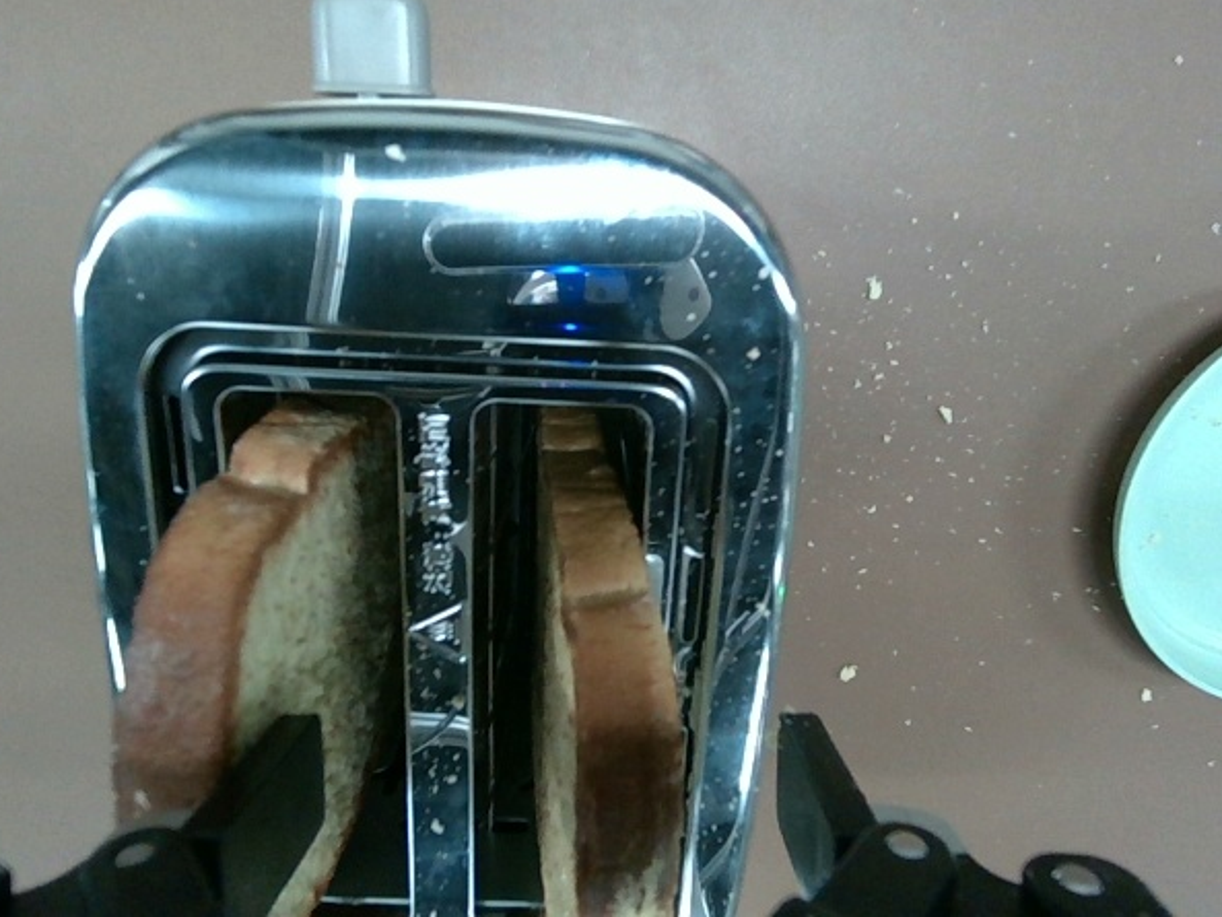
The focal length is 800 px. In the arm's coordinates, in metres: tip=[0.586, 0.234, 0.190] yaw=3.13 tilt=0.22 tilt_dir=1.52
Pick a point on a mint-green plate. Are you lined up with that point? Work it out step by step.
Mint-green plate: pixel (1183, 540)
Where the gripper would land: (551, 733)
Error right in the image ≈ 0.277 m
Error up in the image ≈ -0.055 m (as if seen from straight overhead; perspective puts the point's pixel above the landing spot)
Image right, in the arm's axes = (cos(yaw), sin(yaw)) = (cos(3.13), sin(3.13)) = (-1.000, 0.012)
Image up, in the arm's axes = (-sin(yaw), cos(yaw)) = (-0.012, -1.000)
Move = error right × image right + error up × image up = 0.277 × (-1.000, 0.012) + (-0.055) × (-0.012, -1.000) = (-0.276, 0.058) m
New position = tip + move = (0.586, 0.234) + (-0.276, 0.058) = (0.310, 0.292) m
Length of the move = √((-0.276)² + 0.058²) = 0.282 m
Lined up (within 0.02 m)? 0.282 ≥ 0.02, so no
